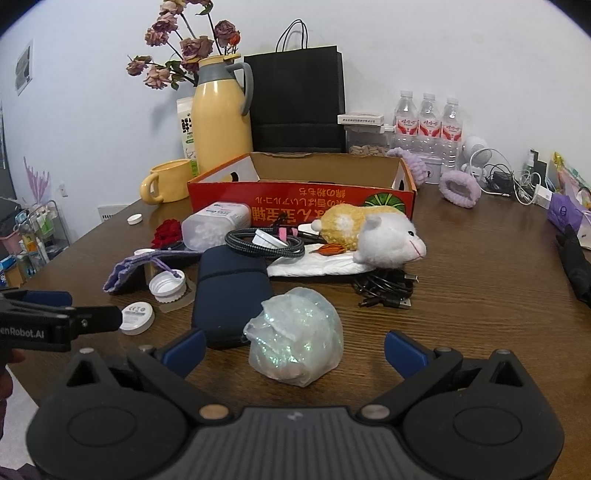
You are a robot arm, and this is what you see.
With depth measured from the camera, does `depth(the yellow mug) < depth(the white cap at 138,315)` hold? no
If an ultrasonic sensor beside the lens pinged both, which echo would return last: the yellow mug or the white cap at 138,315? the yellow mug
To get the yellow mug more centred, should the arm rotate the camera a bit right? no
